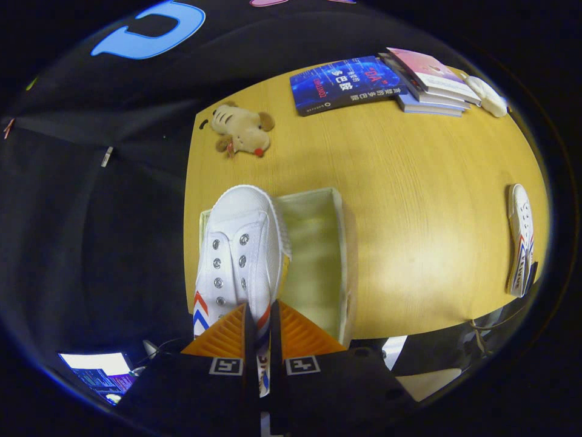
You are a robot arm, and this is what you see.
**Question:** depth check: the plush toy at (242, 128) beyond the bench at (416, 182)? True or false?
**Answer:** true

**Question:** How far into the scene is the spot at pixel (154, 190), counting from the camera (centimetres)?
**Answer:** 74.8cm

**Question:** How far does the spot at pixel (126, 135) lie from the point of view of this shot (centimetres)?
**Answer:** 57.1cm

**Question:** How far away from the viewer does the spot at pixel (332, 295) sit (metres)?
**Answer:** 0.325m

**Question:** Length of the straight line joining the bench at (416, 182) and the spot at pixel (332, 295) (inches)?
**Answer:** 10.9in

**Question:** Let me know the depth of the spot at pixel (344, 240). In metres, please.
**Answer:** 0.179m

